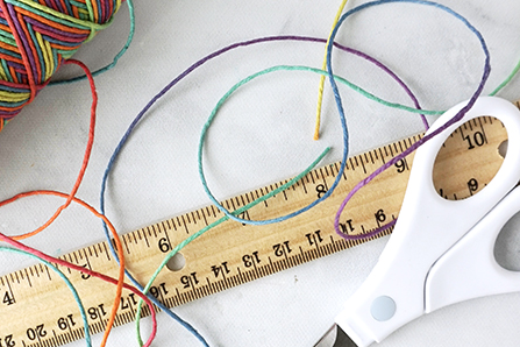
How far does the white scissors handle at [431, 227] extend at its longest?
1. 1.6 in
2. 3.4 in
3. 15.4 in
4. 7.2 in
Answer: 2.
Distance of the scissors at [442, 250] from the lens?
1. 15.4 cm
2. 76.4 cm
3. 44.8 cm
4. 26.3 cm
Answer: 4.
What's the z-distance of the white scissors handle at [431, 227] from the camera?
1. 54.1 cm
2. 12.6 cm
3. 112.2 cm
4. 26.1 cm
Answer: 4.
